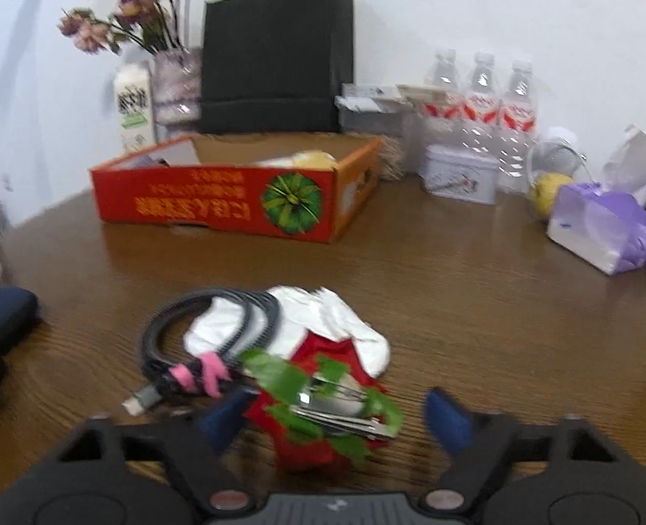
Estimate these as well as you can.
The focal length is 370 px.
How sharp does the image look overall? Somewhat soft and blurry
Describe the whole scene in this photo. A brown wooden table stands against a pale wall, with a gripper reaching in from the bottom edge. Near the gripper are a coiled cable, a crumpled white item, and a red and green item with shiny metal on it. Toward the back are an open box, clear bottles, a carton, flowers in a vase and other household items.
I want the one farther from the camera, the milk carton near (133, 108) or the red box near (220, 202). milk carton
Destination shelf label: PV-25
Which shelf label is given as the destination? PV-25
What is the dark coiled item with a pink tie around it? A cable
